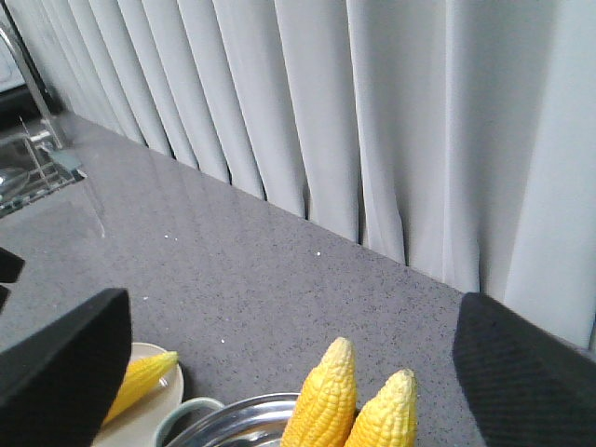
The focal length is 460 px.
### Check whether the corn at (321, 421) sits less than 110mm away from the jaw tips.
No.

